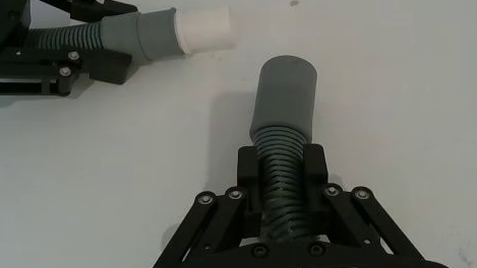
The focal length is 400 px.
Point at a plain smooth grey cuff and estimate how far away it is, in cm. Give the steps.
Position in the image: (284, 91)
Endpoints: (256, 95), (314, 100)
Apparent span = √((314 − 256)² + (100 − 95)²) = 58 px
Actual span ≈ 2.5 cm
Distance = focal length × actual span ÷ apparent span = 400 × 2.5 ÷ 58 = 17.2 cm
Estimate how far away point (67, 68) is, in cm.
16.3
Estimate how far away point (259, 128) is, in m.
0.17
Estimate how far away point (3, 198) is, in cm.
16.6
